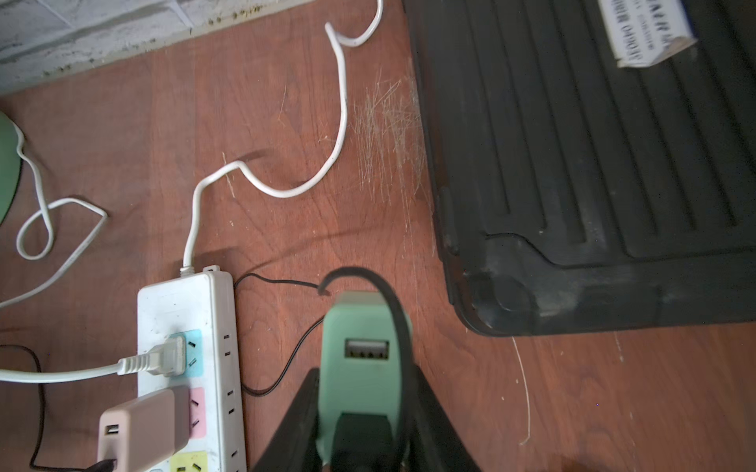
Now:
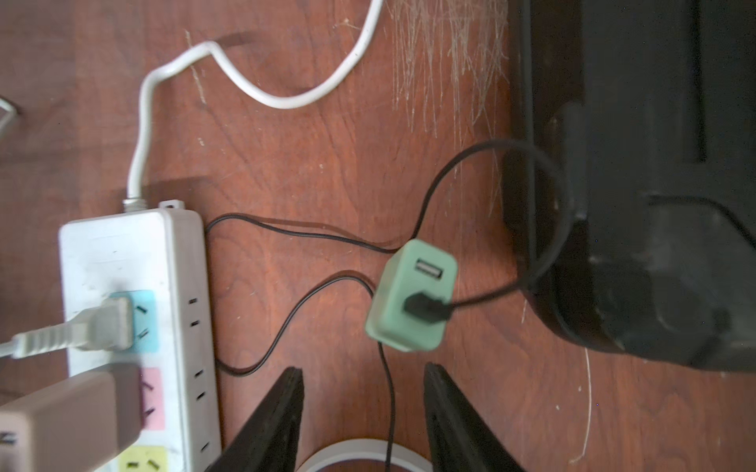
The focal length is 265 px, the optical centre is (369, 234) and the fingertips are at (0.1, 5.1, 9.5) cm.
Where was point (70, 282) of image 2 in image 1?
[142, 329]
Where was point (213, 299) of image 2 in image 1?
[239, 337]
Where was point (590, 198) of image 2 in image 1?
[459, 238]
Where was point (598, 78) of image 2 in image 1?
[455, 172]
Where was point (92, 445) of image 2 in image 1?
[160, 440]
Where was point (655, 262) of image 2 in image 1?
[491, 271]
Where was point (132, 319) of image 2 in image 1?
[185, 351]
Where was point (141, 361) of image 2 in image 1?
[190, 383]
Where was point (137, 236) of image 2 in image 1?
[191, 292]
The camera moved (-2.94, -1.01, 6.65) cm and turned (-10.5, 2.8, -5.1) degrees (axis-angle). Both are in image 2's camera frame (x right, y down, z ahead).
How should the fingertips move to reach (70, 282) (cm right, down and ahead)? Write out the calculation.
Same point in image 1: (142, 329)
Lens distortion: small
Corrected for the turn = (142, 329) rotated by (10.5, -2.8, 5.1) degrees = (123, 259)
Shift in x = 123 - 70 = 53 px
Pixels from centre = 123 - 369 = -246 px
Depth = (focal length × move right - pixels from centre × move ahead) / shift = (265 × (-2.94) - (-246) × 6.65) / 53 = (-779.1 - (-1635.9)) / 53 = 856.8 / 53 = 16.2 cm
Right of the camera = (x - centre x) × depth / focal length = (70 - 369) × 16.2 / 265 = -18.3 cm
Down from the camera = (y - centre y) × depth / focal length = (282 - 234) × 16.2 / 265 = 2.9 cm
Offset = (right, down, depth) - fingertips = (-18.3, 2.9, 16.2) - (0.1, 5.1, 9.5) = (-18.4, -2.2, 6.7) cm
Between the fingers? no
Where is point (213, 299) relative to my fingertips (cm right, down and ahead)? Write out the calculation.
Same point in image 1: (239, 337)
Lens distortion: small, but non-square pixels can throw off triangulation
Depth by eye ≈ 18.1 cm
Right of the camera ≈ -10.6 cm
Down from the camera ≈ 4.2 cm
Offset = (right, down, depth) - fingertips = (-10.6, 4.2, 18.1) - (0.1, 5.1, 9.5) = (-10.7, -0.9, 8.6) cm
Between the fingers? no
